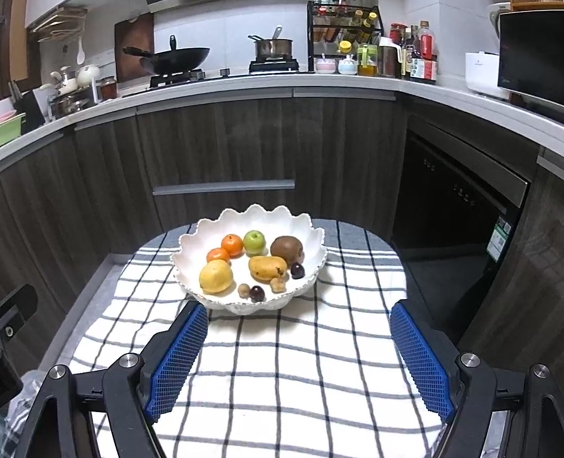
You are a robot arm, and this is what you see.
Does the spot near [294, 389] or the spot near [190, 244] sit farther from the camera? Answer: the spot near [190, 244]
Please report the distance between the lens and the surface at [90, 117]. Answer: 87.5 cm
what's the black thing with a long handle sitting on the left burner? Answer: a frying pan or wok
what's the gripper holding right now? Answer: nothing, it's empty
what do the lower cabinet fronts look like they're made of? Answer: they look like dark wood or a wood-grain laminate.
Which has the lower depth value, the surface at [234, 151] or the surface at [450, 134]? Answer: the surface at [450, 134]
